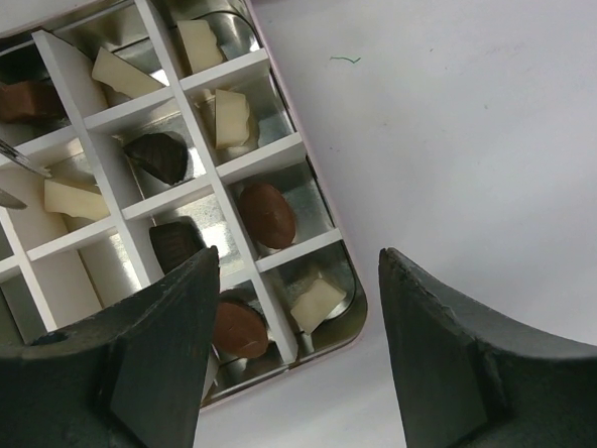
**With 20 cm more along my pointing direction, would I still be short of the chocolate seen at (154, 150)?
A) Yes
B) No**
B)

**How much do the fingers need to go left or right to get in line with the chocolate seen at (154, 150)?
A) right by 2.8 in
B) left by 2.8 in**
B)

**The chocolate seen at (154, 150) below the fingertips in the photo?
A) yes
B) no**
B)

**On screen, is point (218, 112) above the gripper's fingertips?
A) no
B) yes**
B)

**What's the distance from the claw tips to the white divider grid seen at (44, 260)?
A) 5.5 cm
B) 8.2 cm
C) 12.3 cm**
C)

